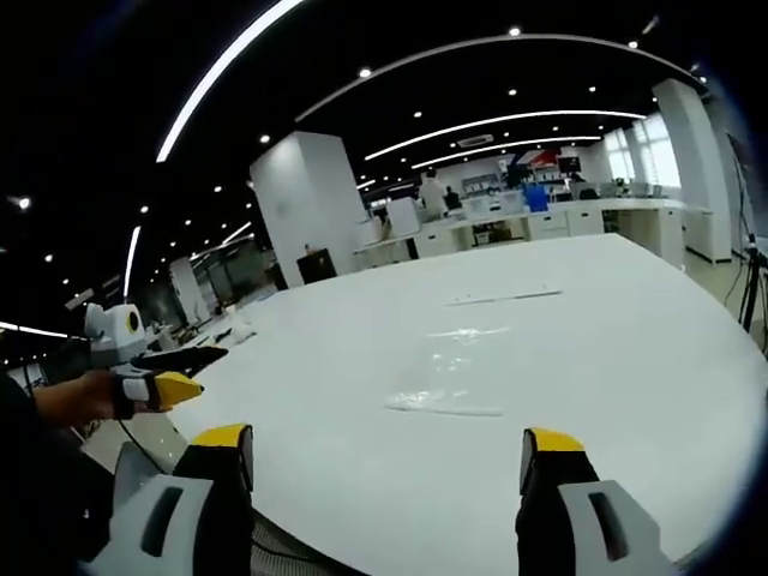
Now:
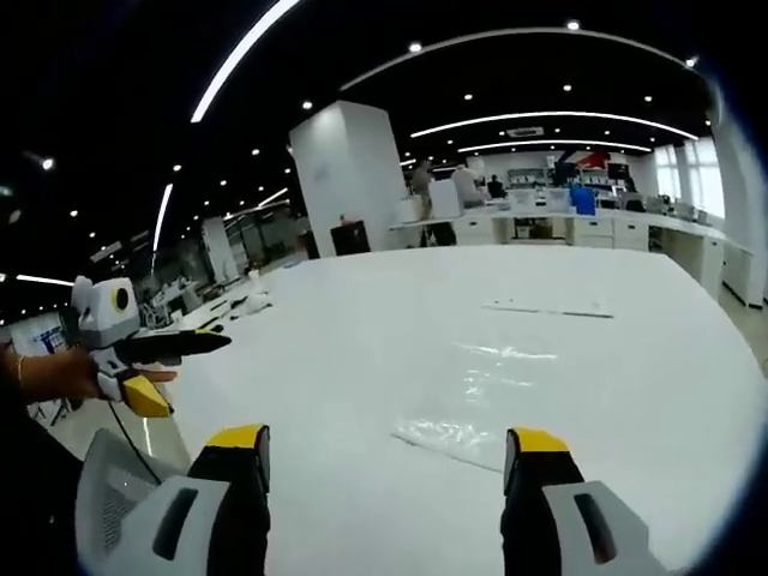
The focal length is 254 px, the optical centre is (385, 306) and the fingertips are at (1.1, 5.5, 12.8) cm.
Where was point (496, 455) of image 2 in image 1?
[475, 406]
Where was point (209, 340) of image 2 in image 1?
[211, 352]
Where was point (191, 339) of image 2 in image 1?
[195, 354]
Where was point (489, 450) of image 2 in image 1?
[468, 404]
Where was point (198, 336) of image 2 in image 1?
[201, 350]
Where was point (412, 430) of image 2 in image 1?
[400, 401]
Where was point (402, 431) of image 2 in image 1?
[392, 403]
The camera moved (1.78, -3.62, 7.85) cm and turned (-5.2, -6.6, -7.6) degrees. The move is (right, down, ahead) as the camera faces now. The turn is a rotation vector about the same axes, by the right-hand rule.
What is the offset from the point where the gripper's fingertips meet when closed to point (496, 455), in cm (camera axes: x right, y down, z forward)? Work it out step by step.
In image 1: (475, 406)
Lens distortion: too large to triangulate
Estimated depth ~ 21.4 cm
Right of the camera ~ 11.6 cm
Down from the camera ~ 15.6 cm
Offset = (right, down, depth) - fingertips = (11.6, 15.6, 21.4) - (1.1, 5.5, 12.8) = (10.5, 10.1, 8.6) cm
Between the fingers? no
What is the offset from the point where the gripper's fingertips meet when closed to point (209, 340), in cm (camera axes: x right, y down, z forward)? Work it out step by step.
In image 1: (211, 352)
Lens distortion: too large to triangulate
Estimated depth ~ 25.0 cm
Right of the camera ~ -21.2 cm
Down from the camera ~ 4.1 cm
Offset = (right, down, depth) - fingertips = (-21.2, 4.1, 25.0) - (1.1, 5.5, 12.8) = (-22.3, -1.4, 12.2) cm
Between the fingers? no
